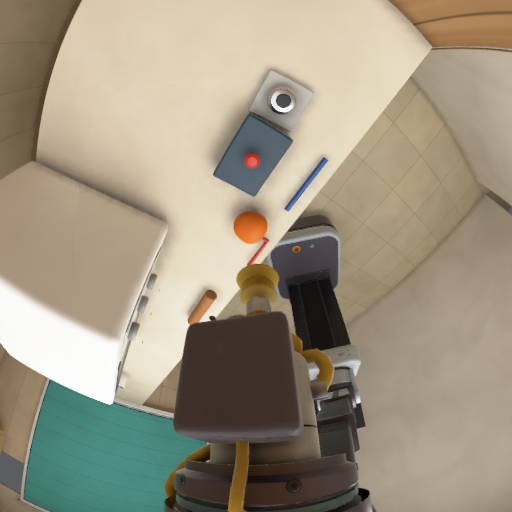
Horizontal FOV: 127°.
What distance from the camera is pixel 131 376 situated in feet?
3.847

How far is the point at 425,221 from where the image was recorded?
5.103 ft

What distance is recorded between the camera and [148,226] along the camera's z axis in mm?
455

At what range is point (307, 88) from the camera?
32.7 centimetres

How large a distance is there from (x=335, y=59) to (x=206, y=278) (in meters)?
0.601

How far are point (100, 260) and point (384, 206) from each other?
5.580 feet

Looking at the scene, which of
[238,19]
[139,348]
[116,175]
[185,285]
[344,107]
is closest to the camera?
[238,19]

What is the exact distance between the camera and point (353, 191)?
55.58 inches

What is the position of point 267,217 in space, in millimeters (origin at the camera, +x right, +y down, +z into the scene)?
(26, -86, 510)

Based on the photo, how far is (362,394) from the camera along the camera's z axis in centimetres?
179.5

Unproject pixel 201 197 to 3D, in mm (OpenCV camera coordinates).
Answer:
(-116, -125, 473)

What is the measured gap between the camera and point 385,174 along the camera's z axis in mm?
1323

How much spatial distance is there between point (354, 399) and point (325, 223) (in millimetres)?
1014

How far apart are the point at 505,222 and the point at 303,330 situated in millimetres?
1932

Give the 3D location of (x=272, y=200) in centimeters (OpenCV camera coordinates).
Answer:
(3.5, -11.8, 48.3)

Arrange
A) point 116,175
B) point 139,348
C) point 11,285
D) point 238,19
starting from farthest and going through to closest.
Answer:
point 139,348
point 116,175
point 238,19
point 11,285

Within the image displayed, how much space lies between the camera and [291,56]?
0.295 meters

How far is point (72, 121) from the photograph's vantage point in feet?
1.073

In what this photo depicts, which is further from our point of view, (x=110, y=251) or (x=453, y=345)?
(x=453, y=345)

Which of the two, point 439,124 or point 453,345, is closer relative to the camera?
point 439,124

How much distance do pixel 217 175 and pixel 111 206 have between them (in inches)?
9.85

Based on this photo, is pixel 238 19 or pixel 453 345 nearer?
pixel 238 19

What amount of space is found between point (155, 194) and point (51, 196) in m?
0.241
